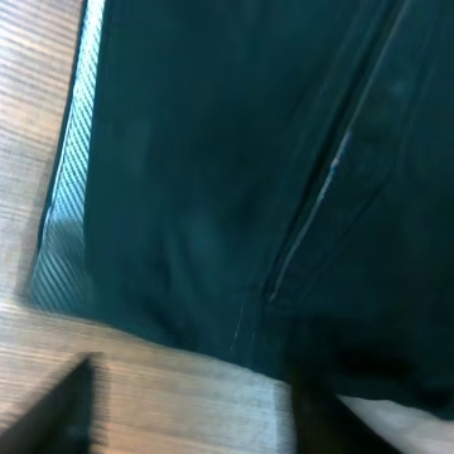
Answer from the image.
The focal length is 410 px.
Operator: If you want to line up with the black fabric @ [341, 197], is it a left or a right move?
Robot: Right.
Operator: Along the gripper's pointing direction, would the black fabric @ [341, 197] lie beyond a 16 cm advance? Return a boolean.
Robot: False
